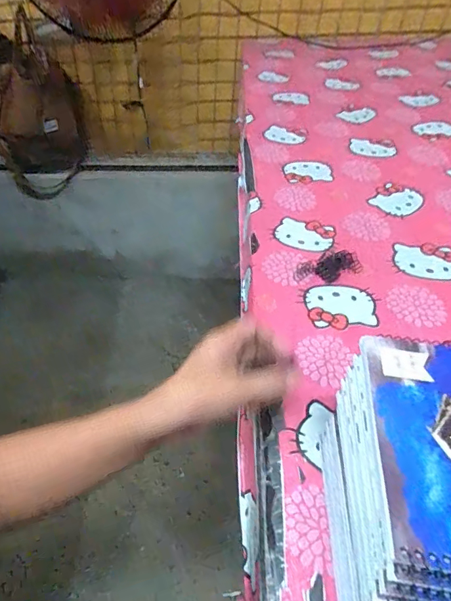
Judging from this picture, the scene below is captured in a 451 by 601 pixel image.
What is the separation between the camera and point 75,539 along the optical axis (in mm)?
1009

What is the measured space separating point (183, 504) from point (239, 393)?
92.3 centimetres

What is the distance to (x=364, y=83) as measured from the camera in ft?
3.451

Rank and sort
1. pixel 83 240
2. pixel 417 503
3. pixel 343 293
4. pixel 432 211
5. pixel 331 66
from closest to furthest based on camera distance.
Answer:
pixel 417 503, pixel 343 293, pixel 432 211, pixel 331 66, pixel 83 240

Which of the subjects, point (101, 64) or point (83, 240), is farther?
point (83, 240)

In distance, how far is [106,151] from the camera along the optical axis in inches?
59.11

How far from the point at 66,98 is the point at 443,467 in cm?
149.1

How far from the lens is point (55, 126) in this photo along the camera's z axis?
56.40 inches

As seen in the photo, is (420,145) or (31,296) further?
(31,296)

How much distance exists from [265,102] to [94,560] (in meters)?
1.172

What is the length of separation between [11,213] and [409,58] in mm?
1388

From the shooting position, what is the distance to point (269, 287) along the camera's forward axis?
20.45 inches

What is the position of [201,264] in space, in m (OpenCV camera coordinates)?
(-0.118, -0.136, 1.790)

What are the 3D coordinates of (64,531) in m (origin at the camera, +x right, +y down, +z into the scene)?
(-0.443, 0.636, 1.011)

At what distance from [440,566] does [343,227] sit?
0.480 metres

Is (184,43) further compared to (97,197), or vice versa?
(97,197)

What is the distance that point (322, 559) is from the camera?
295mm

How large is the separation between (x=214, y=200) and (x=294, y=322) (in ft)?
4.119

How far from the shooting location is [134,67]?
135.5 centimetres

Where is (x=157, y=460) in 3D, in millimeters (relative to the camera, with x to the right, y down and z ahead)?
(-210, 489, 1190)

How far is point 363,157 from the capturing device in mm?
796

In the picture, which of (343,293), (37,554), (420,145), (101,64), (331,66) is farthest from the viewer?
(101,64)

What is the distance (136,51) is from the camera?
1.315m
